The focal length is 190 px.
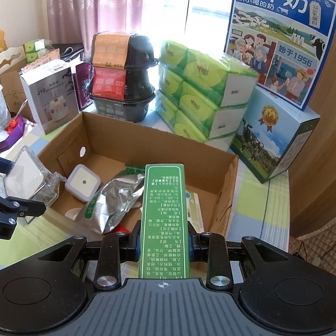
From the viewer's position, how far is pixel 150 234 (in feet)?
0.343

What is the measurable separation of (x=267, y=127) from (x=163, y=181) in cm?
36.2

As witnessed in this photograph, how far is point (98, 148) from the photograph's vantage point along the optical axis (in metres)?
0.451

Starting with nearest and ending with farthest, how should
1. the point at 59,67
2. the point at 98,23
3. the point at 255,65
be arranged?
the point at 255,65 < the point at 59,67 < the point at 98,23

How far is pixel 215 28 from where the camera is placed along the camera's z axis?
1.165m

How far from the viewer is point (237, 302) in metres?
0.046

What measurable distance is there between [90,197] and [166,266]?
0.309 m

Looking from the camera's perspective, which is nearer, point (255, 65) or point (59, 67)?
point (255, 65)

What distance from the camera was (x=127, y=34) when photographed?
1.269ft

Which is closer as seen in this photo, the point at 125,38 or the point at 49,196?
the point at 49,196

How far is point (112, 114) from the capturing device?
1.802 feet

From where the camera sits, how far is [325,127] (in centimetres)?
43.6

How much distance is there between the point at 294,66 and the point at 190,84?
0.781 feet

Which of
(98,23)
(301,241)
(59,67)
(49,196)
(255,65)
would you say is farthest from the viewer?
(98,23)

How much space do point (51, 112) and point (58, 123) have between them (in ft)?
0.167

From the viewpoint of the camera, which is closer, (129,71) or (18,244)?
(18,244)

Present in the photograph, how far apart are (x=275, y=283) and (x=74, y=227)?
27.0 centimetres

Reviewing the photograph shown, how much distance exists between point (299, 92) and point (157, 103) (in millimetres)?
411

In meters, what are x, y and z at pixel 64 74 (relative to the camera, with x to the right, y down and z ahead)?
(-0.288, -0.266, 0.440)

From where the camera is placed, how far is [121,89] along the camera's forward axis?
1.544 ft

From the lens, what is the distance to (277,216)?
40.2 cm

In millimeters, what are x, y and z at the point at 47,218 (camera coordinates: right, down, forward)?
(-230, 94, 310)

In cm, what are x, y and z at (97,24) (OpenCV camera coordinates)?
(-53.7, -113.2, 113.3)
